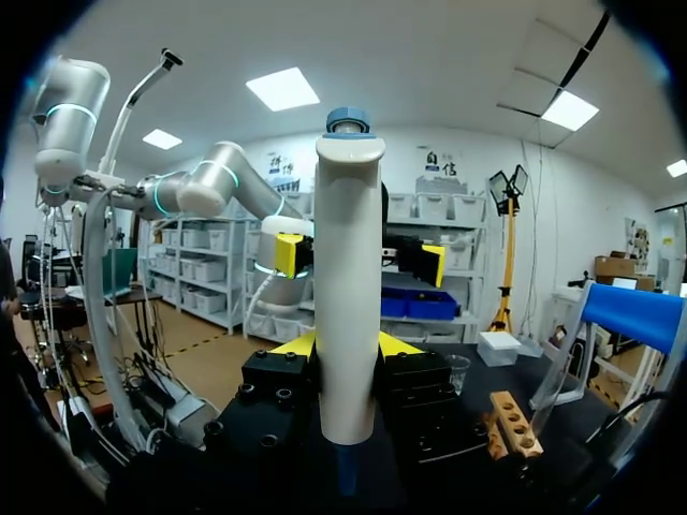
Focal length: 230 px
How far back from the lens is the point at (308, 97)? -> 6.3 feet.
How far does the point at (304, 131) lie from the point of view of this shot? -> 8.9 feet.
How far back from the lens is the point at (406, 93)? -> 6.0 feet.
